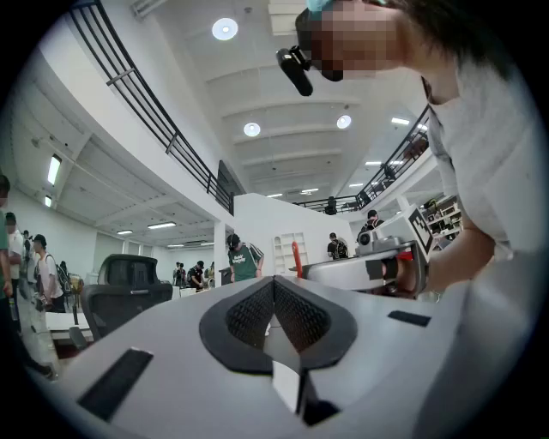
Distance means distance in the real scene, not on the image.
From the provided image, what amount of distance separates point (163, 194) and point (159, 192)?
9.7cm

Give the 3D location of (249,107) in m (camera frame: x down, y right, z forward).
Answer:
(-3.396, -0.753, 3.218)

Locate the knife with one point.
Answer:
[297, 256]

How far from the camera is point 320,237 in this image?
12.100 feet

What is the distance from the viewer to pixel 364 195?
508.9cm

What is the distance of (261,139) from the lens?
436.0cm

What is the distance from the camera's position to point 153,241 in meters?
4.237

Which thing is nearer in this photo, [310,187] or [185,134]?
[185,134]

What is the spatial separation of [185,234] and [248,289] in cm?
563.2

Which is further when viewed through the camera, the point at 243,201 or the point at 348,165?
the point at 348,165

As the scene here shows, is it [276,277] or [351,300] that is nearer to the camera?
[351,300]

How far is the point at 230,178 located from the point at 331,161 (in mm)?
4611

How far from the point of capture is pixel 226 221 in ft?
11.937

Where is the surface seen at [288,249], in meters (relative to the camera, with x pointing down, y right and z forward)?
(0.921, 0.426, 3.616)

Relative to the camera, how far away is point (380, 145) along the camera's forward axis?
405.3 cm

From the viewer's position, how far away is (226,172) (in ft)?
15.583

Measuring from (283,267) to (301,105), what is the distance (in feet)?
16.414

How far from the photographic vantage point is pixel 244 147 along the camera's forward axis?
4.576 metres
